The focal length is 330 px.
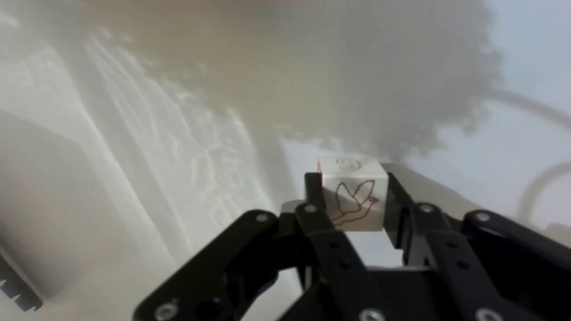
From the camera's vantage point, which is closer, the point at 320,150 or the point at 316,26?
the point at 316,26

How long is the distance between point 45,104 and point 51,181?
47 mm

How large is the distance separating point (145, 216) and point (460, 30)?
0.676 feet

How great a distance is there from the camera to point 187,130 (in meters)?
0.180

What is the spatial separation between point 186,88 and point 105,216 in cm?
9.9

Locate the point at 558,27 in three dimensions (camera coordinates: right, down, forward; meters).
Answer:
(0.137, -0.068, 0.166)

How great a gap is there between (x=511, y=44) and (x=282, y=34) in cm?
11.8

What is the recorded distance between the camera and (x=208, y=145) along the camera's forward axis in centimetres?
18.5

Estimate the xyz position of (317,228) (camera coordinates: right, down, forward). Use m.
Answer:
(0.010, 0.022, 0.111)

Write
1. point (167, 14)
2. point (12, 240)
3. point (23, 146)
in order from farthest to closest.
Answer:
1. point (12, 240)
2. point (23, 146)
3. point (167, 14)

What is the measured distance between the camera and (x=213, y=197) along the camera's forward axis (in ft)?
0.662

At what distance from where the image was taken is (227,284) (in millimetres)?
93

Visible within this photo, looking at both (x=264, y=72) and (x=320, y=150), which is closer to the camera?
(x=264, y=72)

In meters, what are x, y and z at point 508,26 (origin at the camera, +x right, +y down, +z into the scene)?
(0.111, -0.068, 0.165)

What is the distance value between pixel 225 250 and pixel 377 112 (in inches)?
4.72

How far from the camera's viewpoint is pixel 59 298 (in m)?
0.231

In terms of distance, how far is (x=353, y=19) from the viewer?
0.159 metres

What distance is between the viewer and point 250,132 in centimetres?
18.3

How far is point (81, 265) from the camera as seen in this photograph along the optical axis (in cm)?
21.8

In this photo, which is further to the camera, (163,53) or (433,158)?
(433,158)

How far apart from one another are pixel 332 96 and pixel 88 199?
0.512ft

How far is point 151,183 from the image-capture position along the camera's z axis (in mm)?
194

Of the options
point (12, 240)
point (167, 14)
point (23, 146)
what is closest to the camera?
point (167, 14)
